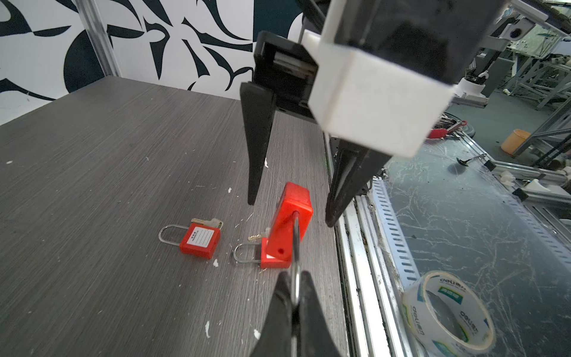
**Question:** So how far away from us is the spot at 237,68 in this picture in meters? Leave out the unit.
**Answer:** 0.682

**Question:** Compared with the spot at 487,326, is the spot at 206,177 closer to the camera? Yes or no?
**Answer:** no

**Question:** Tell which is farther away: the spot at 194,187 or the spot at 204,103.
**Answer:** spot at 204,103

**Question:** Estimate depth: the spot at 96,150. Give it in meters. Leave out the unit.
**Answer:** 0.411

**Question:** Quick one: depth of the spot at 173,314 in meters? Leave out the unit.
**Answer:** 0.247

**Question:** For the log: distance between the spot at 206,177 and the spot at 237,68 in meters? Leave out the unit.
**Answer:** 0.433

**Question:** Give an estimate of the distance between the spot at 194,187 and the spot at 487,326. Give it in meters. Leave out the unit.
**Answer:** 0.480

